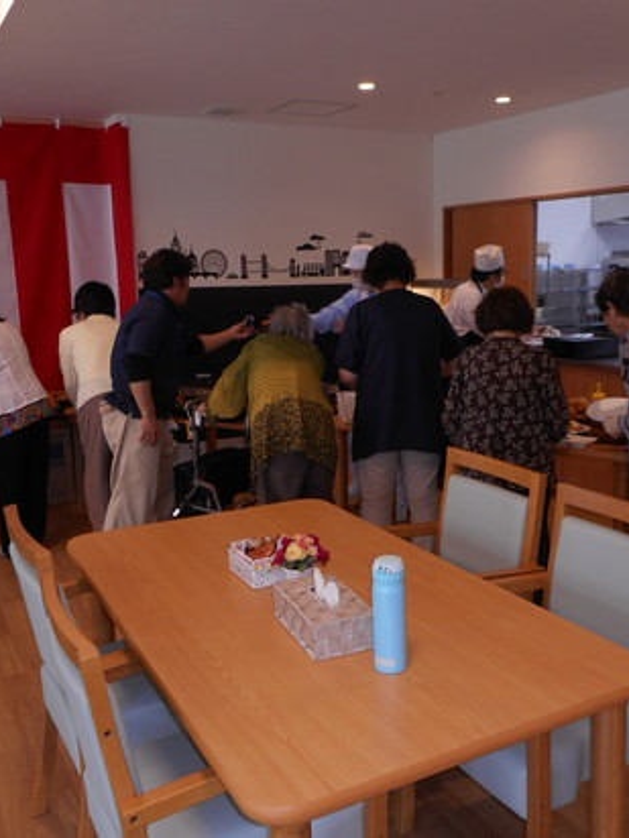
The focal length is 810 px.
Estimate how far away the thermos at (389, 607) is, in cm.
161.5
